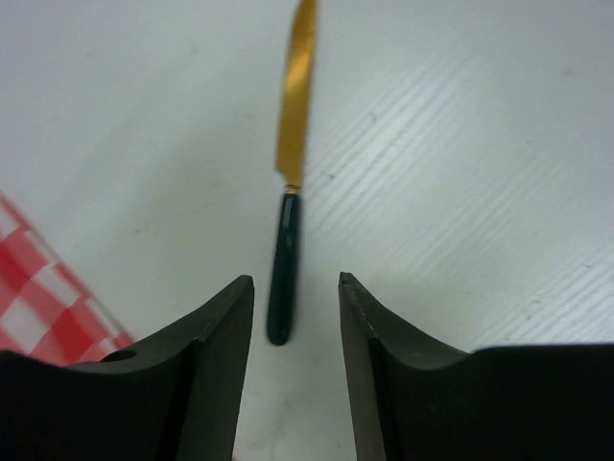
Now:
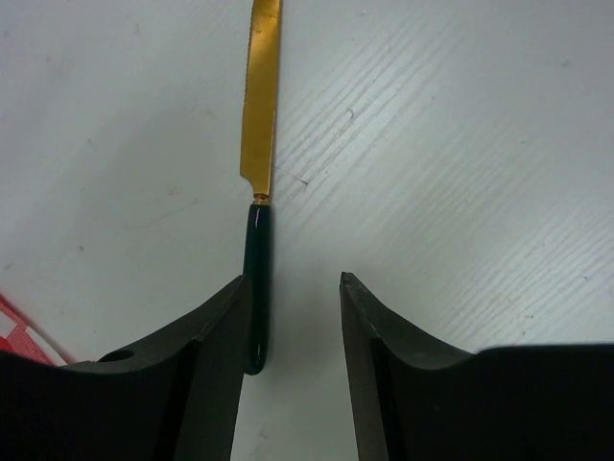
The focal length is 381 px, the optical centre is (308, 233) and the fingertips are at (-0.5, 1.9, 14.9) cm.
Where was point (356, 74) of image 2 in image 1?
[379, 82]
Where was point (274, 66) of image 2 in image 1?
[308, 76]
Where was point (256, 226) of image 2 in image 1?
[286, 213]
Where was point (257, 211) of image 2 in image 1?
[288, 200]
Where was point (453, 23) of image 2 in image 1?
[465, 37]
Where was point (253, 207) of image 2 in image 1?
[285, 197]
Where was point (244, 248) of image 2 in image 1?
[274, 233]
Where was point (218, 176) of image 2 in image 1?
[255, 171]
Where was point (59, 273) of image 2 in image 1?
[116, 252]
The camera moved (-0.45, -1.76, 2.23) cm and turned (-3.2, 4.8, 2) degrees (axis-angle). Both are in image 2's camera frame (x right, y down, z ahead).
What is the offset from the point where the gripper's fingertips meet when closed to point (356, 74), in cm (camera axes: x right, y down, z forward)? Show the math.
In image 1: (379, 82)
Lens distortion: small
Without the rotation = (379, 82) rotated by (3.2, -4.8, -2) degrees = (342, 57)
Disparity in y = 57 − 74 = -17 px
Pixels from centre = 57 − 233 = -176 px
Depth = (focal length × move down − pixels from centre × move ahead) / disparity = (381 × (-1.76) − (-176) × 2.23) / (-17) = (-670.56 − (-392.48)) / (-17) = -278.08 / (-17) = 16.4 cm
Right of the camera = (x − centre x) × depth / focal length = (356 − 308) × 16.4 / 381 = 2.1 cm
Down from the camera = (y − centre y) × depth / focal length = (74 − 233) × 16.4 / 381 = -6.8 cm
From the fingertips = (right, down, depth) − fingertips = (2.1, -6.8, 16.4) − (-0.5, 1.9, 14.9) = (2.6, -8.7, 1.5) cm
Between the fingers? no
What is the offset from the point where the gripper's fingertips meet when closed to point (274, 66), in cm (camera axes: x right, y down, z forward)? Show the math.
In image 1: (308, 76)
Lens distortion: small
Without the rotation = (308, 76) rotated by (3.2, -4.8, -2) degrees = (270, 50)
Disparity in y = 50 − 66 = -16 px
Pixels from centre = 50 − 233 = -183 px
Depth = (focal length × move down − pixels from centre × move ahead) / disparity = (381 × (-1.76) − (-183) × 2.23) / (-16) = (-670.56 − (-408.09)) / (-16) = -262.47 / (-16) = 16.4 cm
Right of the camera = (x − centre x) × depth / focal length = (274 − 308) × 16.4 / 381 = -1.5 cm
Down from the camera = (y − centre y) × depth / focal length = (66 − 233) × 16.4 / 381 = -7.2 cm
From the fingertips = (right, down, depth) − fingertips = (-1.5, -7.2, 16.4) − (-0.5, 1.9, 14.9) = (-1.0, -9.1, 1.5) cm
Between the fingers? no
